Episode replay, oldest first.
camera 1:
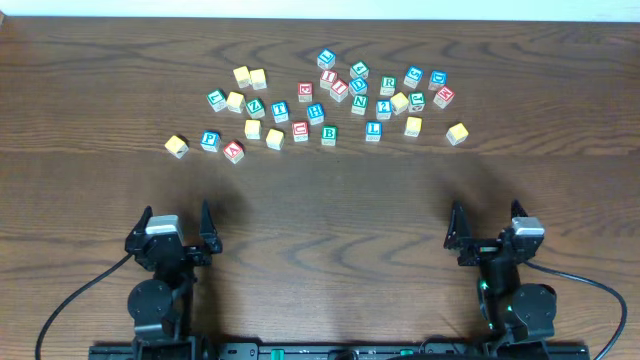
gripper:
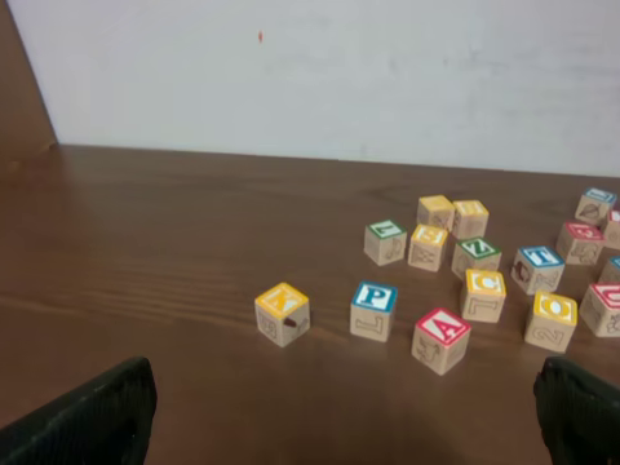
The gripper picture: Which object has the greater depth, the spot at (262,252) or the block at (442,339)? The spot at (262,252).
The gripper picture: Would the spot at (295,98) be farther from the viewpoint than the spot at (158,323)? Yes.
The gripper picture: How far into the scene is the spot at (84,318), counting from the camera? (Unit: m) 0.356 m.
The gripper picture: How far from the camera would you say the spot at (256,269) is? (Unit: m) 0.404 m.
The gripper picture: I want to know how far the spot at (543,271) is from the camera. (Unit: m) 0.344 m.
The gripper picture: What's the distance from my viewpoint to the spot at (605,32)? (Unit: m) 0.475 m.
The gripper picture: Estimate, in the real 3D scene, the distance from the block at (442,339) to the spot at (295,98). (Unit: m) 0.421 m.
